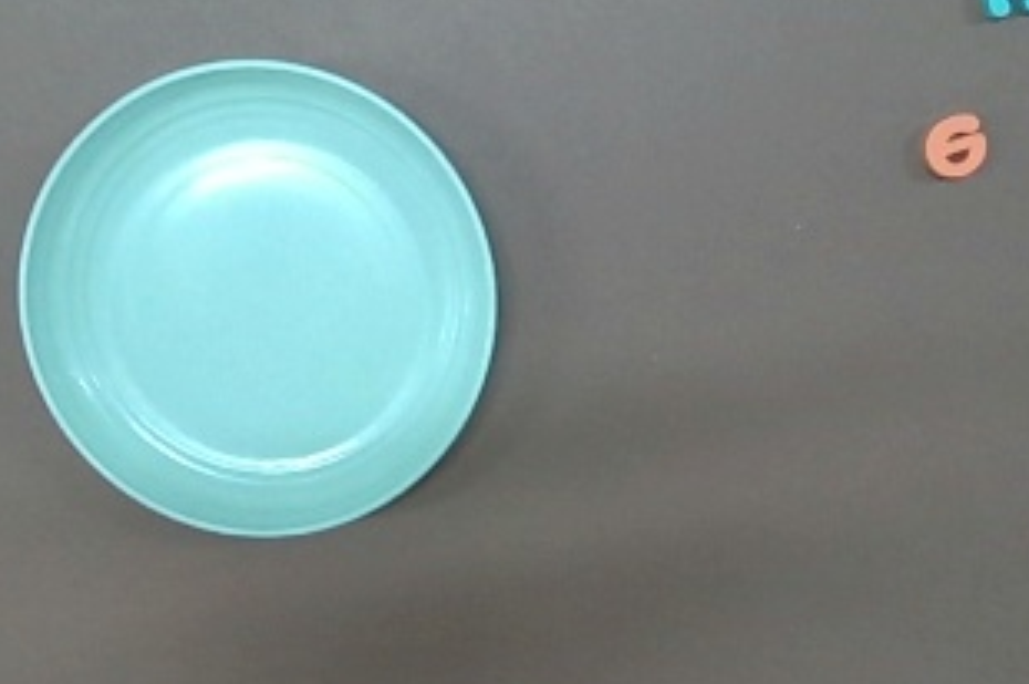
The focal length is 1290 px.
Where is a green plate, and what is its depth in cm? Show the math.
Position in the image: (257, 277)
Edge pixels: (87, 127), (425, 465)
Apparent size = sqrt((425 - 87)**2 + (465 - 127)**2) = 478 px
Real size ~ 19.6 cm
Depth = focal length * real size / apparent size = 1290 * 19.6 / 478 = 52.9 cm
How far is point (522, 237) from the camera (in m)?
0.549
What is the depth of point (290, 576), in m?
0.579
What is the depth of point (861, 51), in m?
0.533
